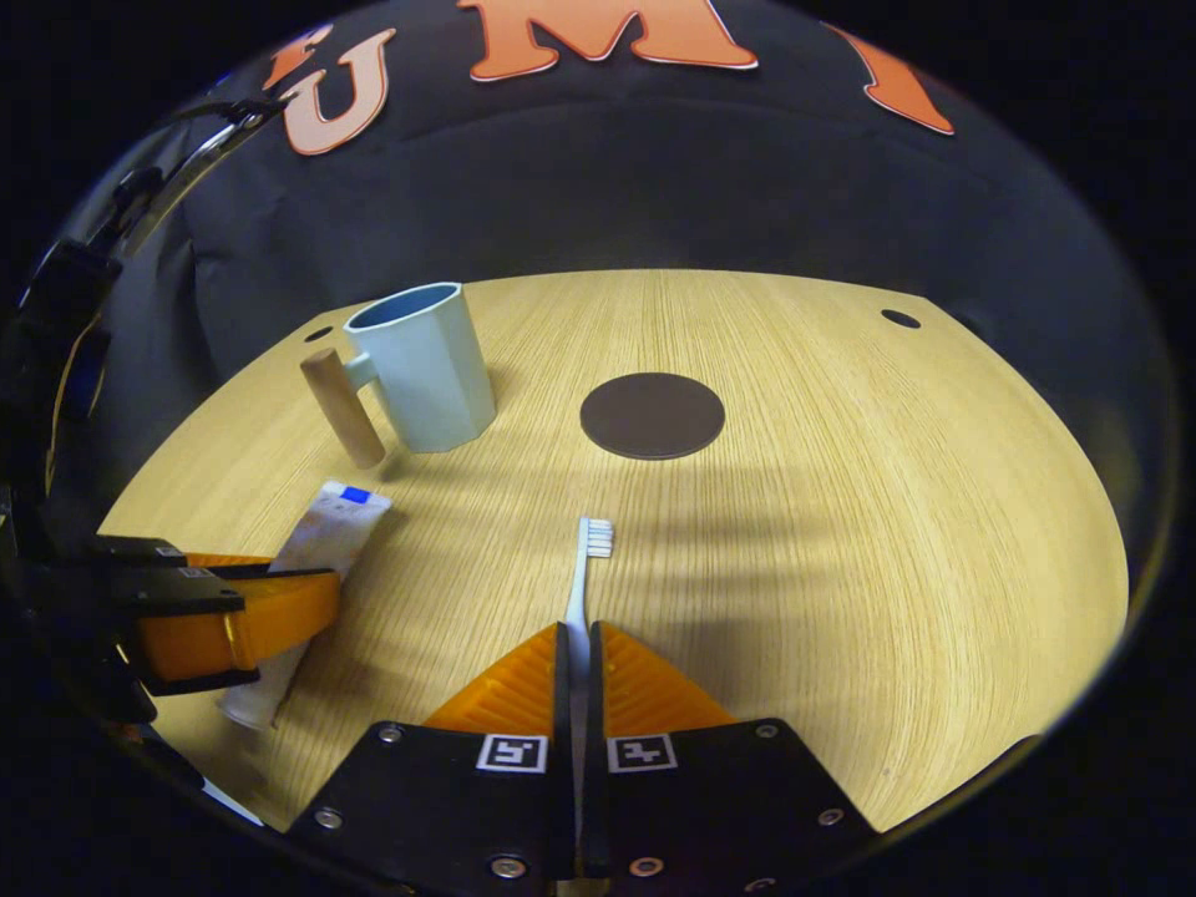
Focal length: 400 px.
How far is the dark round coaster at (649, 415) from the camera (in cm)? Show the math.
Physical span ≈ 8.8 cm
Opposite edges: (581, 416), (724, 416)
Span in the image = 724 - 581 = 143 px
Distance from the camera = focal length * physical span / span in the image = 400 * 8.8 / 143 = 24.6 cm
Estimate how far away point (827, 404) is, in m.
0.227
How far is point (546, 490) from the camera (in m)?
0.203
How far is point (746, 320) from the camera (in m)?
0.331
